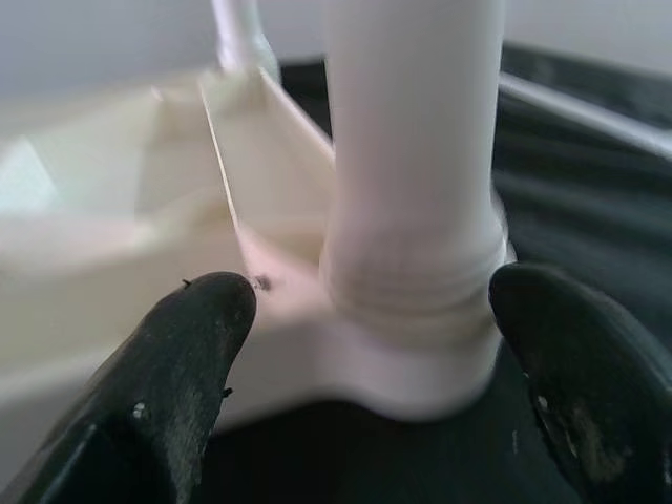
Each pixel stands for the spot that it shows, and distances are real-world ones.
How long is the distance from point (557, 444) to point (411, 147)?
0.061 metres

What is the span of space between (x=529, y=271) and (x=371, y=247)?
0.034 meters

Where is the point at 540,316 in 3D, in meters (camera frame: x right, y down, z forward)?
(0.039, 0.013, 0.080)

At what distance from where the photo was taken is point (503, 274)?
9.3cm

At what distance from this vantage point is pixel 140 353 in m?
0.063

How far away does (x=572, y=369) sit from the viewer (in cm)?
7.1

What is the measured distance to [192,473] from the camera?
2.74 inches

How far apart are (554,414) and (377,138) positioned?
61 millimetres

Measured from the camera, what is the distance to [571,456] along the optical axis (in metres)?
0.069

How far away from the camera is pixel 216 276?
91 millimetres

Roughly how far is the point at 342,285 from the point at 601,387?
0.056 m

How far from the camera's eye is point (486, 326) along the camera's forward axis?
0.333 feet

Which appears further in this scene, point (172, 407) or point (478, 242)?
point (478, 242)

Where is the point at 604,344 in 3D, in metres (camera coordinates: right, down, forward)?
(0.042, 0.015, 0.065)

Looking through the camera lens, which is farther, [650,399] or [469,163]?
[469,163]

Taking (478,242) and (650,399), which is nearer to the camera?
(650,399)

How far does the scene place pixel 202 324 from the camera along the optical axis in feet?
0.241

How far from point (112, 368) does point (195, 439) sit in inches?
0.78

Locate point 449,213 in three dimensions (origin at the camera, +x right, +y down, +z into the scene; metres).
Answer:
(0.026, -0.008, 0.096)

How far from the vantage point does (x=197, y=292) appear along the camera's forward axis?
80 mm

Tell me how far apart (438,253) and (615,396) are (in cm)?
4.3
